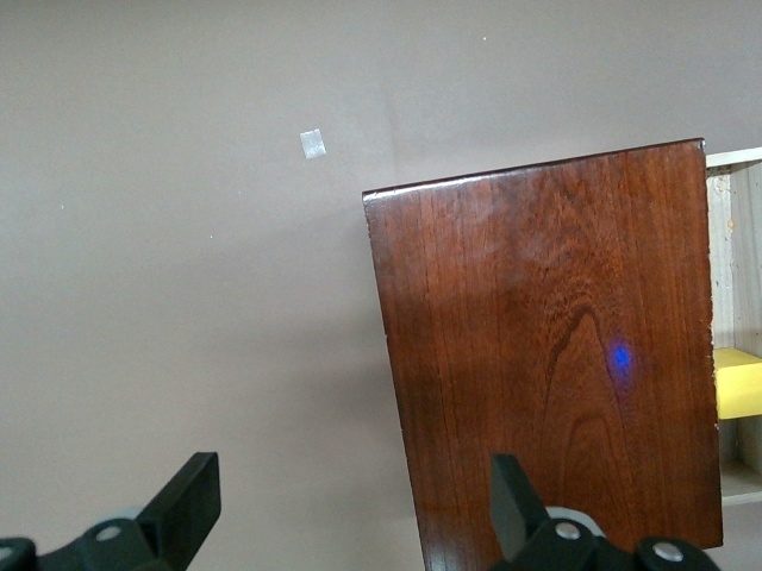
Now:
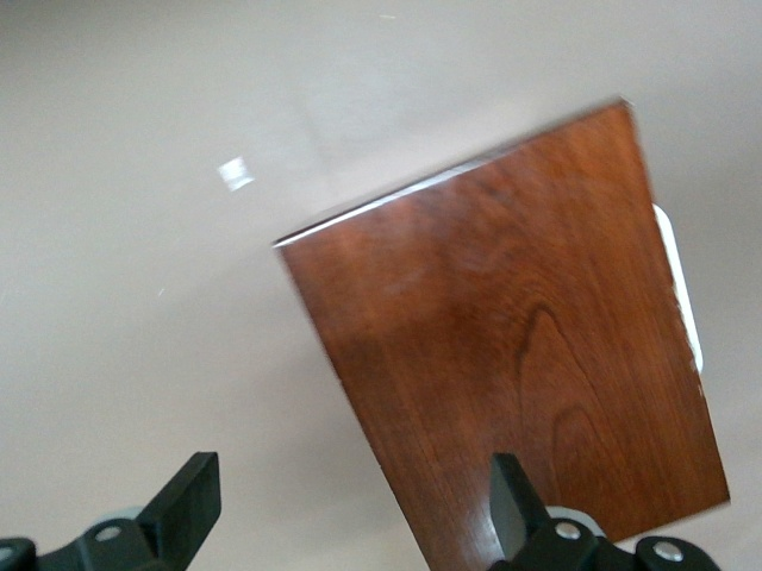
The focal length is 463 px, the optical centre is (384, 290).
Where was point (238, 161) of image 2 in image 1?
[316, 133]
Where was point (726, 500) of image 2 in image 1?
[719, 544]
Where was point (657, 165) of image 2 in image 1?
hidden
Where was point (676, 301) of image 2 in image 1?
[710, 335]
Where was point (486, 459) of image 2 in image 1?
[501, 448]
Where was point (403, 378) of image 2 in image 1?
[445, 348]
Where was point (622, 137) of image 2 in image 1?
[691, 171]
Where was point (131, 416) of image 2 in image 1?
[148, 351]
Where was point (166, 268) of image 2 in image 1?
[222, 215]
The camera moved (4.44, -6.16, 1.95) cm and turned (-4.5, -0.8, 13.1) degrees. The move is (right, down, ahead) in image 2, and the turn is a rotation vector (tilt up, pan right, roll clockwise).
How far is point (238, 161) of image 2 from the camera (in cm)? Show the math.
Same point in image 1: (316, 133)
Lens distortion: small
Corrected for the turn = (316, 133) rotated by (4.5, 0.8, -13.1) degrees = (282, 112)
Disparity in y = 112 - 161 = -49 px
Pixels from centre = 112 - 290 = -178 px
Depth = (focal length × move down - pixels from centre × move ahead) / disparity = (463 × (-6.16) - (-178) × 1.95) / (-49) = (-2852.08 - (-347.1)) / (-49) = -2504.98 / (-49) = 51.1 cm
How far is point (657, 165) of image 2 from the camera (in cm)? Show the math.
Same point in image 1: hidden, so can't triangulate
Estimated depth ≈ 51.2 cm
